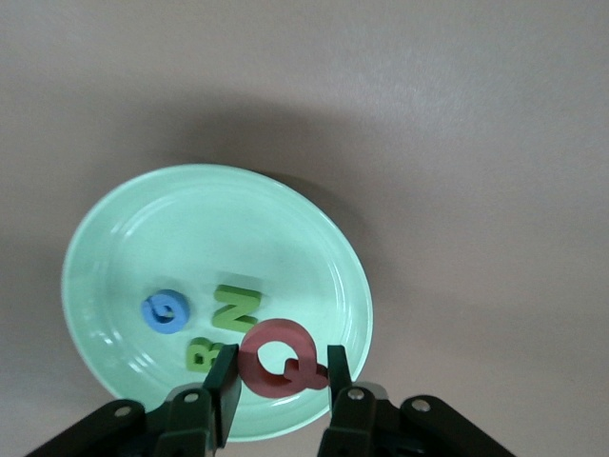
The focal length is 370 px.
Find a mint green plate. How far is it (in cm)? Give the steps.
Pixel: (186, 228)
Edges: (63, 304), (355, 256)
Span in pixels = √((355 - 63)² + (304 - 256)²) = 296 px
True span ≈ 18.9 cm
Distance = focal length × true span / span in pixels = 370 × 18.9 / 296 = 23.6 cm
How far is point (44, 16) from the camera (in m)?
0.21
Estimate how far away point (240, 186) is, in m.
0.22
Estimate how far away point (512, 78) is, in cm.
20.3
